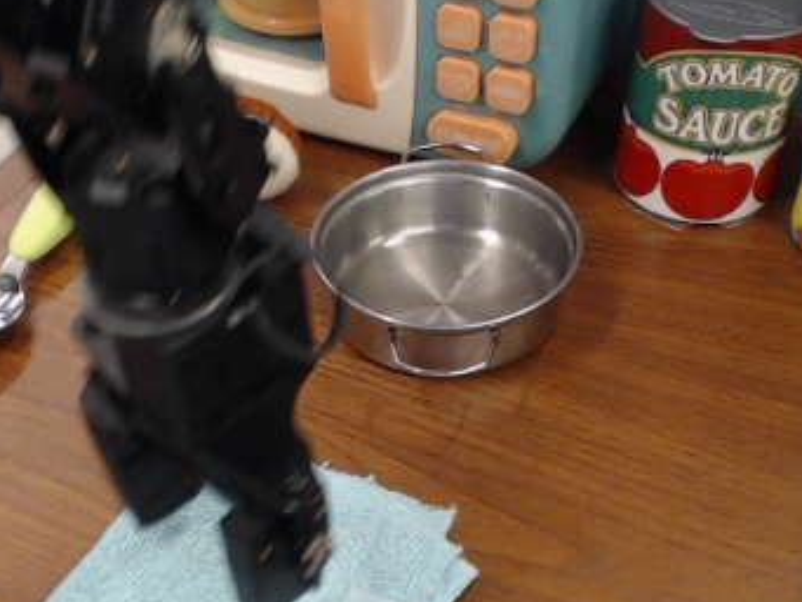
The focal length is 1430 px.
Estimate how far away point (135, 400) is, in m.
0.385
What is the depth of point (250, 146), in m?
0.340
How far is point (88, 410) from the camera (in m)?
0.412
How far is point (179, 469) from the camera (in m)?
0.440
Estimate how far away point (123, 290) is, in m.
0.344
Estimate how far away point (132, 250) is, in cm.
33.3
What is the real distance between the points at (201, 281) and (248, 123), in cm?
3.9
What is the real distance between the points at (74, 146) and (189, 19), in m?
0.046
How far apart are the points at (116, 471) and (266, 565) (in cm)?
7.0
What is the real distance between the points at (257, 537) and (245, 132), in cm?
10.3
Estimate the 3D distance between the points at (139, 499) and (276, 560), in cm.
7.0
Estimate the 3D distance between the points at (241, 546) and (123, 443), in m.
0.062
